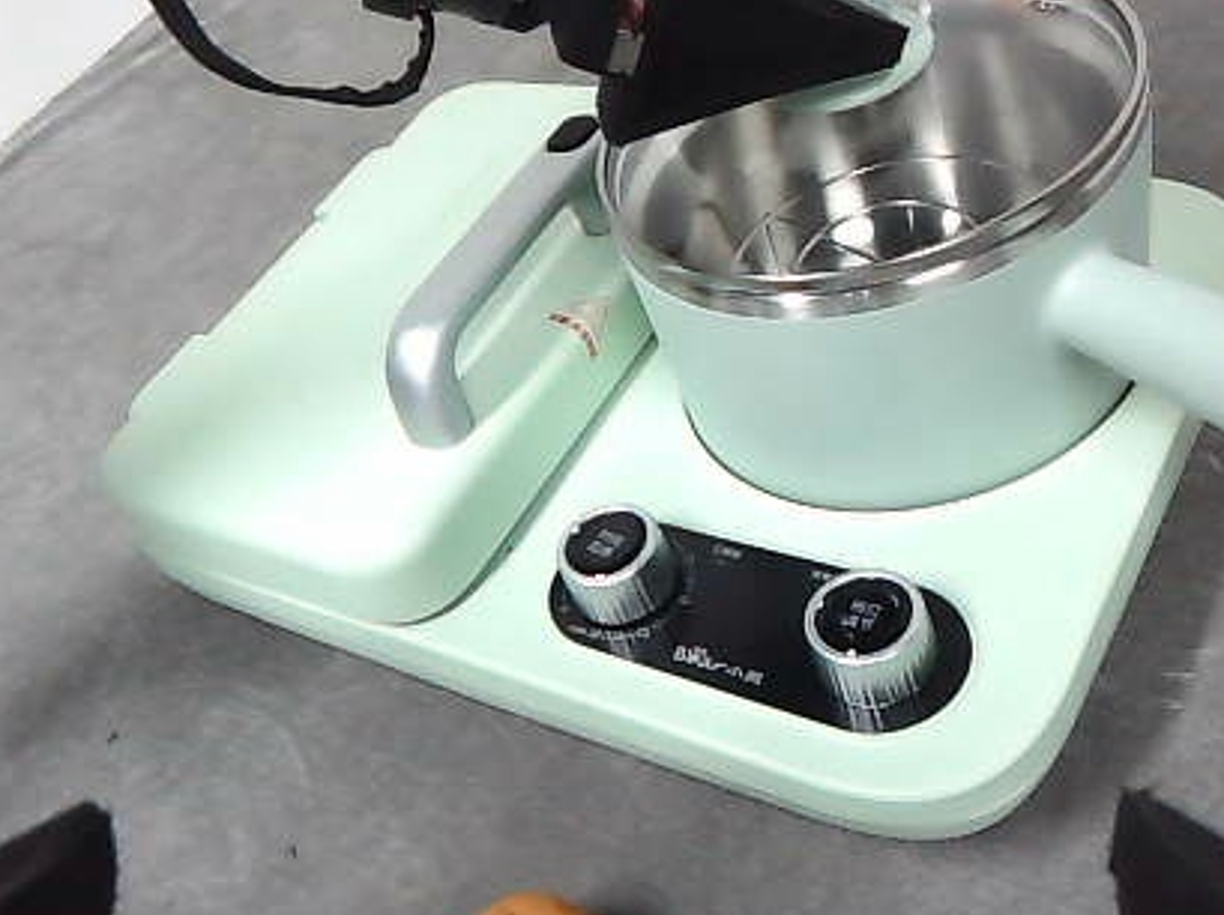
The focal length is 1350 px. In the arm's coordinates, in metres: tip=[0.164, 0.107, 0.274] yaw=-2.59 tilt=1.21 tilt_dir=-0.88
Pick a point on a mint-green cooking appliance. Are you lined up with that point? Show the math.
Mint-green cooking appliance: at (528, 599)
Spot straight below the gripper: below the picture
Error right in the picture ≈ -0.096 m
Error up in the picture ≈ 0.225 m
Picture right, in the arm's axes = (cos(yaw), sin(yaw)) = (cos(-2.59), sin(-2.59)) = (-0.852, -0.524)
Picture up, in the arm's axes = (-sin(yaw), cos(yaw)) = (0.524, -0.852)
Move = error right × picture right + error up × picture up = -0.096 × (-0.852, -0.524) + 0.225 × (0.524, -0.852) = (0.200, -0.141) m
Goal = tip + move = (0.164, 0.107) + (0.200, -0.141) = (0.364, -0.034) m
Distance to move = √(0.200² + (-0.141)²) = 0.245 m
Lined up (within 0.02 m)? 0.245 ≥ 0.02, so no
